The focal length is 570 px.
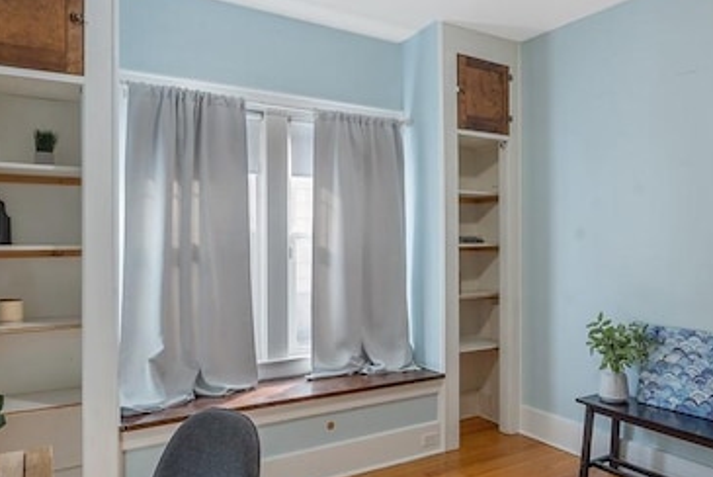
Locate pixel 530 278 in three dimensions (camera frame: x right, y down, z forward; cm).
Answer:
(119, 27, 379)

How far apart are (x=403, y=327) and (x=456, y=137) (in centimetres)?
127

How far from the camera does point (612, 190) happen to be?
3.22m

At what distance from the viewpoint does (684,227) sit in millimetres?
2825

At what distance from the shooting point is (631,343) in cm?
291

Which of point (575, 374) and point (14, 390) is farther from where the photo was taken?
point (575, 374)

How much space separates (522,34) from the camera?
3706 millimetres

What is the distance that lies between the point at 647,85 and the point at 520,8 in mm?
854

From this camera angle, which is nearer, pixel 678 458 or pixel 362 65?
pixel 678 458

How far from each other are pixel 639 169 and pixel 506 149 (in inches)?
38.5

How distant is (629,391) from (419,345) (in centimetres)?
134

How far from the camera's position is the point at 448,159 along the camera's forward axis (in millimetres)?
3593

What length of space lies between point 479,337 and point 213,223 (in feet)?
6.85

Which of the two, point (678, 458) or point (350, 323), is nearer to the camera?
point (678, 458)

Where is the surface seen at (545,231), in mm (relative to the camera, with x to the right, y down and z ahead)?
(1255, -45, 3665)

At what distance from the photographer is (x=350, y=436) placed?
10.7ft

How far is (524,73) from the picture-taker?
3834 millimetres

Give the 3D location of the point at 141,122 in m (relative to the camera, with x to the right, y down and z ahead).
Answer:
(-1.08, -0.59, 3.07)

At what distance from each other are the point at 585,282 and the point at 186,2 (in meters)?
2.79

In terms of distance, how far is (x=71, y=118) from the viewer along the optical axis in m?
2.98

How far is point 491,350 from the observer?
4.01 meters
